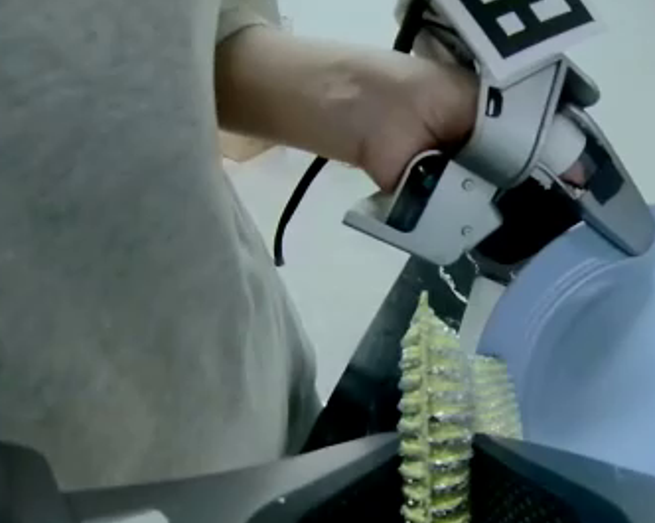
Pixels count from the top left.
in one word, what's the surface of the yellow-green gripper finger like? ribbed
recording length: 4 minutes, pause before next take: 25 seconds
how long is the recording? 4 minutes
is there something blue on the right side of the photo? yes, there's a big smooth blue object on the right.
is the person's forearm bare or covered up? it's bare
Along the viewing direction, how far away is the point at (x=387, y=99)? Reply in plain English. Looks like 123 mm.
